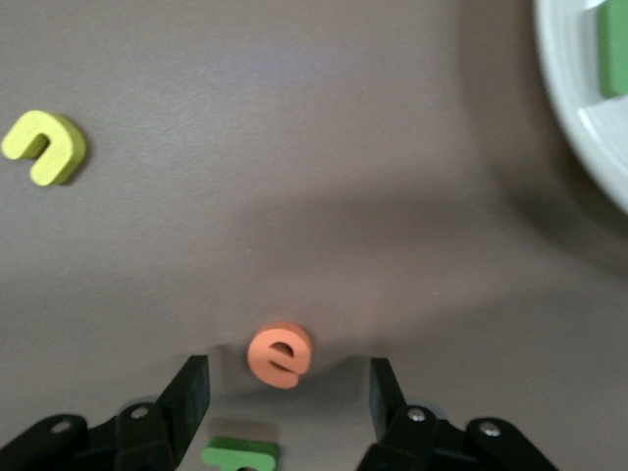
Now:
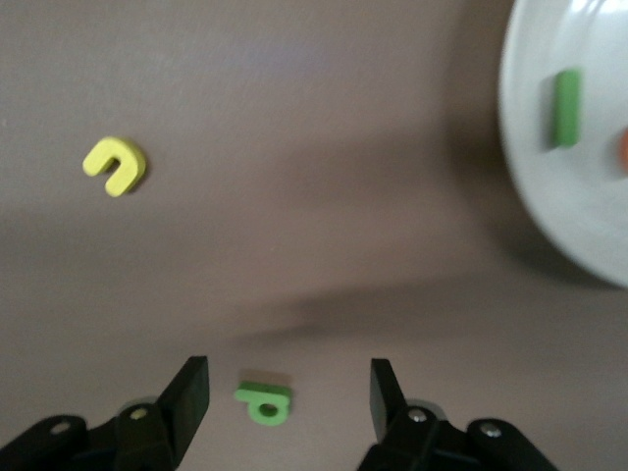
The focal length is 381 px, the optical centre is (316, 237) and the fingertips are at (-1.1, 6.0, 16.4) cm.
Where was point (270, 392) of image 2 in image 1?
[250, 450]
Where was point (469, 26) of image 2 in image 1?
out of view
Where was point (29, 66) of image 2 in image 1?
out of view
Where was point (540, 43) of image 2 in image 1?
out of view
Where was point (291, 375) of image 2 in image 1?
[279, 426]
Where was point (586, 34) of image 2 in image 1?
out of view
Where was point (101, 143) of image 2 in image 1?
[25, 117]
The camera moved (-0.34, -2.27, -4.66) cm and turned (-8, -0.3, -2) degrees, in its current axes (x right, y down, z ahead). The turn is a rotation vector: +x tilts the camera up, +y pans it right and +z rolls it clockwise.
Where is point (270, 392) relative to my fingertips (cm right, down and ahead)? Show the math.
Match in image 1: (250, 450)
Lens distortion: small
With the camera's turn undone = (250, 450) rotated by (8, 0.3, 2) degrees = (250, 383)
Disparity in x = 250 - 270 = -20 px
Pixels from centre = 250 - 316 = -66 px
Depth = (focal length · move right - pixels from centre · move ahead) / disparity = (381 · (-0.34) - (-66) · (-4.66)) / (-20) = (-129.54 - 307.56) / (-20) = -437.1 / (-20) = 21.9 cm
Right of the camera = (x - centre x) · depth / focal length = (270 - 316) · 21.9 / 381 = -2.6 cm
Down from the camera = (y - centre y) · depth / focal length = (392 - 237) · 21.9 / 381 = 8.9 cm
Offset = (right, down, depth) - fingertips = (-2.6, 8.9, 21.9) - (-1.1, 6.0, 16.4) = (-1.5, 2.9, 5.5) cm
Between the fingers? no
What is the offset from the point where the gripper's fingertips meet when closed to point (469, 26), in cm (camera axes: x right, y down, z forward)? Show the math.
Match in image 1: out of view, so can't triangulate
Depth ≈ 16.2 cm
Right of the camera ≈ 6.6 cm
Down from the camera ≈ -9.1 cm
Offset = (right, down, depth) - fingertips = (6.6, -9.1, 16.2) - (-1.1, 6.0, 16.4) = (7.7, -15.1, -0.2) cm
Between the fingers? no
